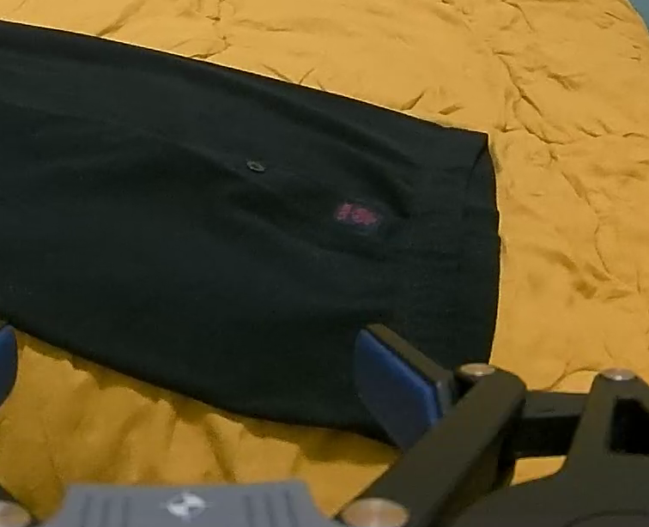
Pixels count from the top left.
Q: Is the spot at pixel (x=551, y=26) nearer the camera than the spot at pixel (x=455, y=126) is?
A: No
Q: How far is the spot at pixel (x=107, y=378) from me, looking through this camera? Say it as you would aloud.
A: Thirty centimetres
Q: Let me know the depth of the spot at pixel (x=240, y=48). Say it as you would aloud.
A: Sixty-five centimetres
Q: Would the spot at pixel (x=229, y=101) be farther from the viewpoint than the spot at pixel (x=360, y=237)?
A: Yes
